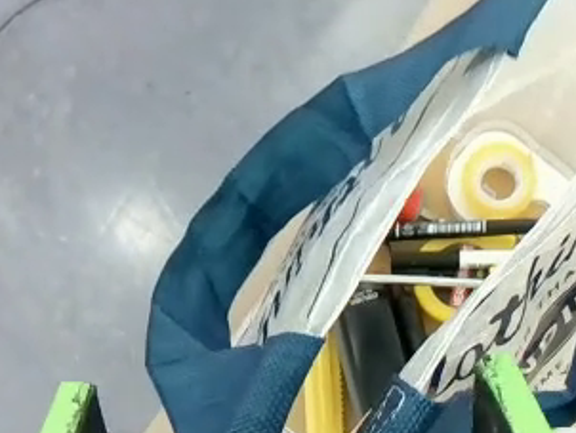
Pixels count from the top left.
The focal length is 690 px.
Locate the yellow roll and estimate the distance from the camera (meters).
(493, 180), 0.40 m
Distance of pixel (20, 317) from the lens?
1.32 m
